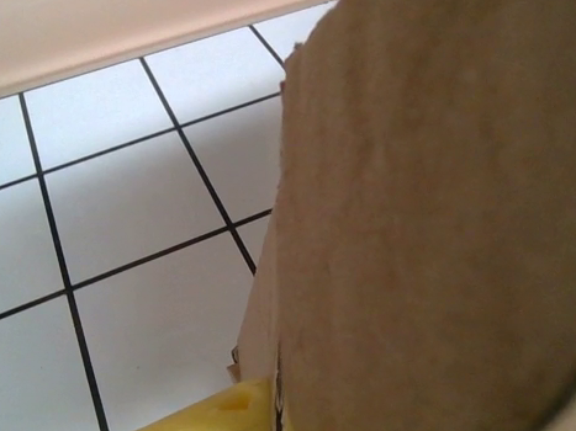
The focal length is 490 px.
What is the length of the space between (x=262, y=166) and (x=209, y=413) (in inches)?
10.16

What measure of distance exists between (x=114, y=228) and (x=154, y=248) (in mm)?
31

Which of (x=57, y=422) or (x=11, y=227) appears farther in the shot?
(x=11, y=227)

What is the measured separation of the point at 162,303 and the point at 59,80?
9.10 inches

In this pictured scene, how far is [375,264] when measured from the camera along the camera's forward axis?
0.064 metres

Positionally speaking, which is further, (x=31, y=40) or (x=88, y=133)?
(x=31, y=40)

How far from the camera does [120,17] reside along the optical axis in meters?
0.415

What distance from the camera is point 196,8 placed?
440 mm

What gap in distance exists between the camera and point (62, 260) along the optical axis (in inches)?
11.07

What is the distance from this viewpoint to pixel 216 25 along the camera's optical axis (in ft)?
1.471

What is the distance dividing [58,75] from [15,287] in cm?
20.1

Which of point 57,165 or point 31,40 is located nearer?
point 57,165

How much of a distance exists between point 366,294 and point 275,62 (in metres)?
0.360

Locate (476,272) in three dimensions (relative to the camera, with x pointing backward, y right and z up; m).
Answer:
(-0.053, 0.020, -0.006)

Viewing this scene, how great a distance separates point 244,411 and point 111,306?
0.679ft

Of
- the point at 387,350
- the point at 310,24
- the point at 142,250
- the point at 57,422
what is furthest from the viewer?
the point at 310,24

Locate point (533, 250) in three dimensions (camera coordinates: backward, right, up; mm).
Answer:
(-49, 24, -3)

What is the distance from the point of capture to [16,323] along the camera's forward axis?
0.256m

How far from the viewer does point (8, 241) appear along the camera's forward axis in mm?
289

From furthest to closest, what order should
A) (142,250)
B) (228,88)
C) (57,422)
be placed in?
(228,88), (142,250), (57,422)

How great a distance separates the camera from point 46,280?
27.3 cm

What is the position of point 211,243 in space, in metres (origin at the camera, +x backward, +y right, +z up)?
(-0.288, -0.046, -0.017)

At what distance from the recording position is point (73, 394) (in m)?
0.232
